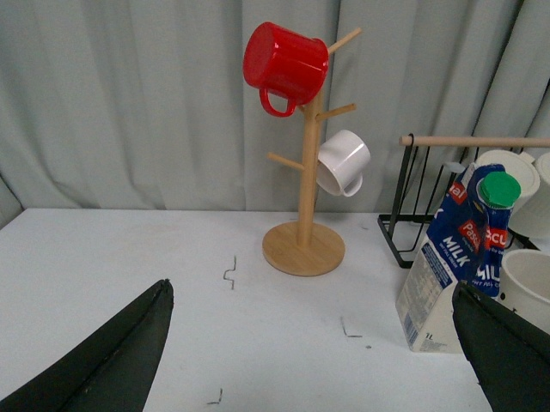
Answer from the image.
[INFO] farther from lens, the surface at <33, 184> or the surface at <37, 342>: the surface at <33, 184>
[INFO] the surface at <259, 31> z-depth: 36.1 centimeters
[INFO] front-most of the surface at <468, 315>, the surface at <460, 190>: the surface at <468, 315>
[INFO] real distance the surface at <33, 184> to the surface at <259, 31>: 47.8 centimeters
[INFO] camera-to-surface at <263, 170> distance: 55.4 centimeters
